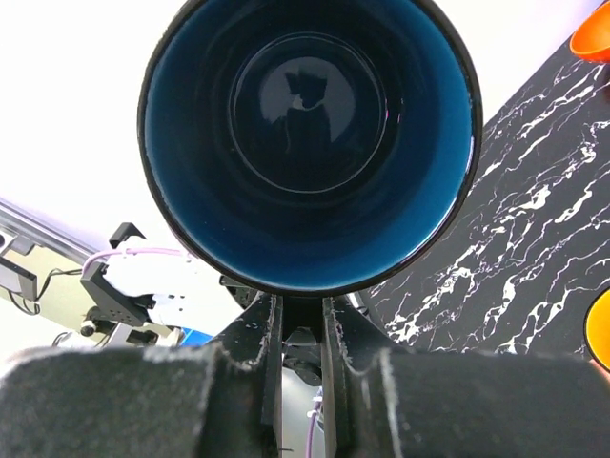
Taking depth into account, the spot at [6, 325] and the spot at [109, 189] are 56.6 in apart.
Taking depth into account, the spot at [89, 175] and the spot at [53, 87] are 6.0 in apart.
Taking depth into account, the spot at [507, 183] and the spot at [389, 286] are 9.8 in apart.
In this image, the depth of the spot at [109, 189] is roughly 27.4 in.
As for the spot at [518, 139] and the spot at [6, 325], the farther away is the spot at [6, 325].
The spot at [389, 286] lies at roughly 25.5 in from the camera.
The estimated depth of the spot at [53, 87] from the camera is 23.9 in.
